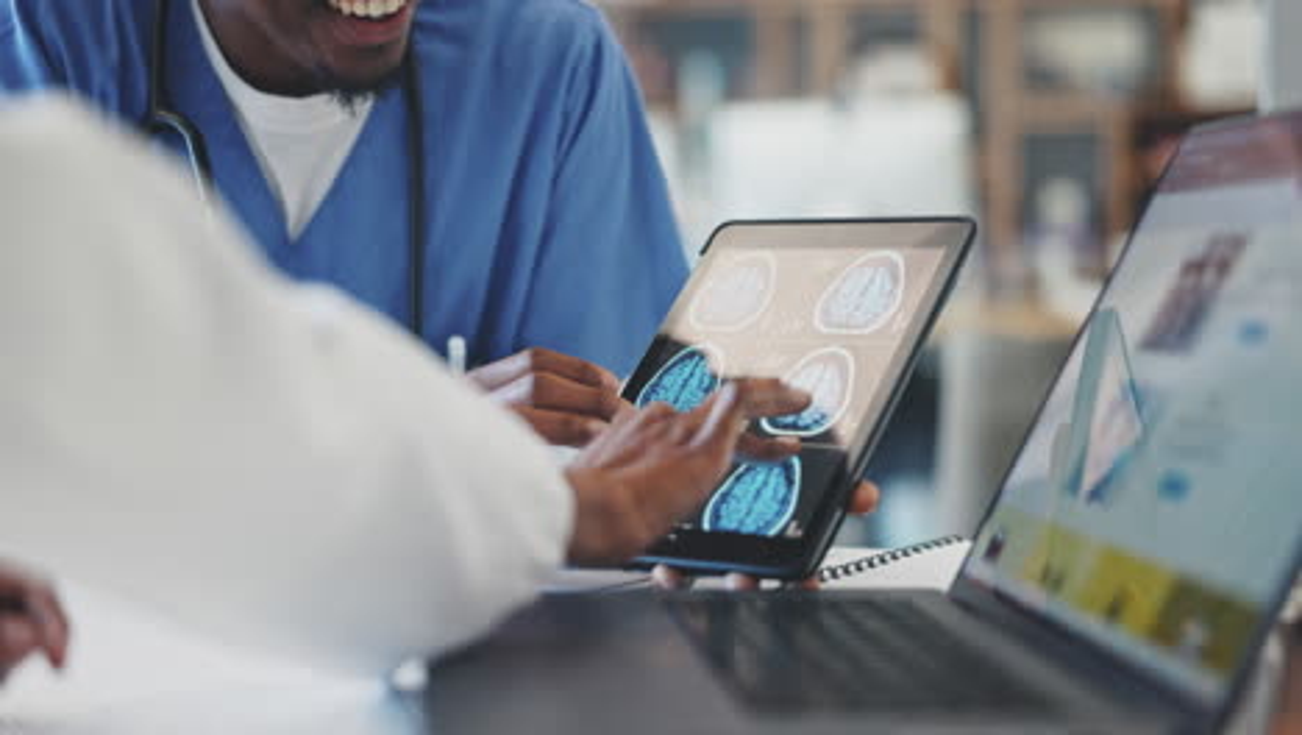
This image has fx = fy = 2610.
lens-to-spiral notebook located at (894, 566) distance:
1.60 m
3D distance between the surface at (324, 12) and the tablet located at (808, 343):
0.62 m
sensor-to-laptop keyboard located at (847, 655) distance:
1.25 m
spatial distance the laptop keyboard located at (847, 655) to the spiral notebook located at (894, 566):
0.35 m
the laptop hinge located at (1075, 652) z distance from camera:
1.24 m
proximity winner the tablet located at (808, 343) vs the surface at (427, 419):
The surface at (427, 419)
camera-to-surface at (324, 12) distance:
1.99 m
